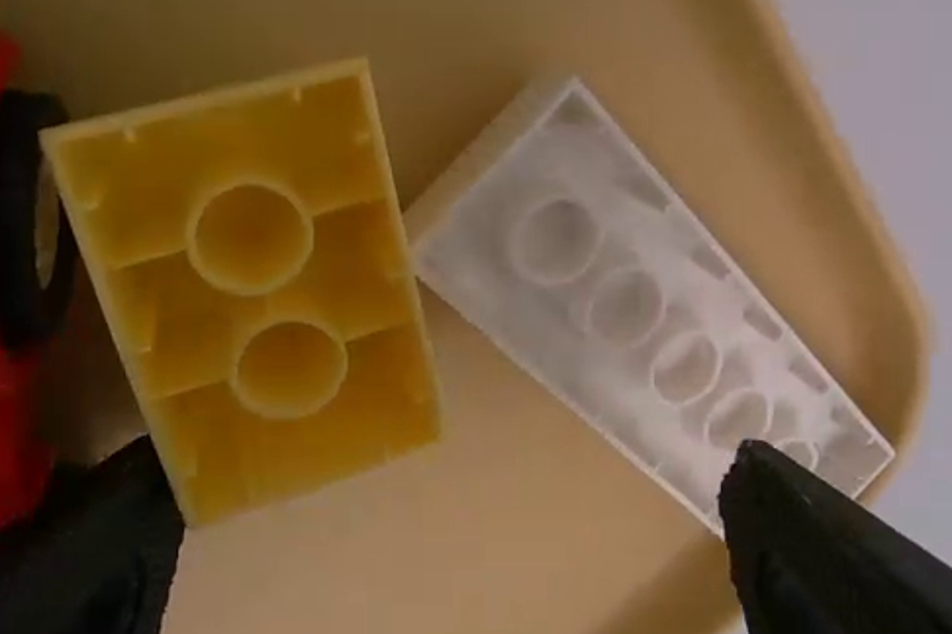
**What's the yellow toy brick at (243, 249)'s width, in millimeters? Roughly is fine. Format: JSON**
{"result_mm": 32}

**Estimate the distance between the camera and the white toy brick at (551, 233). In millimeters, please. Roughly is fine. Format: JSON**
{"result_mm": 104}

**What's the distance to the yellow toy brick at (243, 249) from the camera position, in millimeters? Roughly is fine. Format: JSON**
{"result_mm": 83}

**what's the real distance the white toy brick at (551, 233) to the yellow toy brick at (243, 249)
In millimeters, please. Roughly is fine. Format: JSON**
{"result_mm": 42}

